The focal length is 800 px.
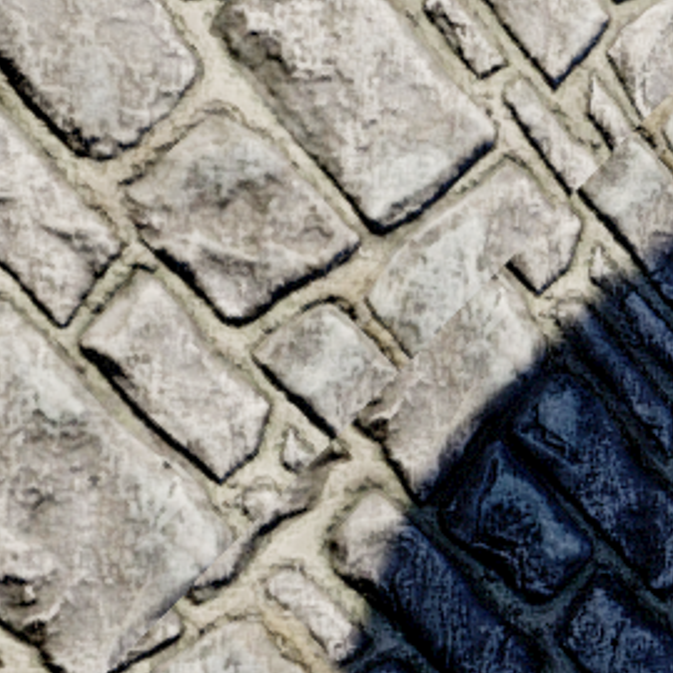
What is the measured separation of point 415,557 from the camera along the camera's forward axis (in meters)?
2.89

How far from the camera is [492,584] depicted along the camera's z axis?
2.99 metres

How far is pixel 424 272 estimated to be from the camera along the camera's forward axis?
2.87m

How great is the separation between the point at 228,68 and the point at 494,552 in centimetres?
197

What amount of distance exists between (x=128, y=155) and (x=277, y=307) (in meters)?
0.69

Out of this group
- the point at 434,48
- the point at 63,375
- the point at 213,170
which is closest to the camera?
the point at 63,375

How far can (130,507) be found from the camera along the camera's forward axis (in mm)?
2538

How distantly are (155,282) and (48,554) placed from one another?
0.93 metres

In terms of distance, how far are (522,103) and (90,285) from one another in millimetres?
1685

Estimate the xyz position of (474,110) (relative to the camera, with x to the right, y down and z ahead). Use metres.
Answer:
(0.49, -0.80, 2.94)

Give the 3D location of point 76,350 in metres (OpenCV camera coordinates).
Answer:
(-0.83, 0.05, 2.49)

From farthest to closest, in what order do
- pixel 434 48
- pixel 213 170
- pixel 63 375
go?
pixel 434 48, pixel 213 170, pixel 63 375

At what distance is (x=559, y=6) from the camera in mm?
3052

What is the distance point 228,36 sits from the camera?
2.65 m

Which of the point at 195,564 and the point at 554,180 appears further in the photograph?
the point at 554,180

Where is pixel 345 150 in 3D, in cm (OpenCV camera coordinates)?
(2, -63, 278)

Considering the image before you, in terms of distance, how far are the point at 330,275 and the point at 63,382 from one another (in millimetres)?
957

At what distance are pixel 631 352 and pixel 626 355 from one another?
25 millimetres

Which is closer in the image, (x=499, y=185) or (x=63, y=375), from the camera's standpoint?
(x=63, y=375)

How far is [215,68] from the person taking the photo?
264cm

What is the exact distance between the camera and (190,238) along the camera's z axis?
2609mm

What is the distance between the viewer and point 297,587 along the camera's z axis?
9.02 ft

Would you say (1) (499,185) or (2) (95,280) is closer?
(2) (95,280)
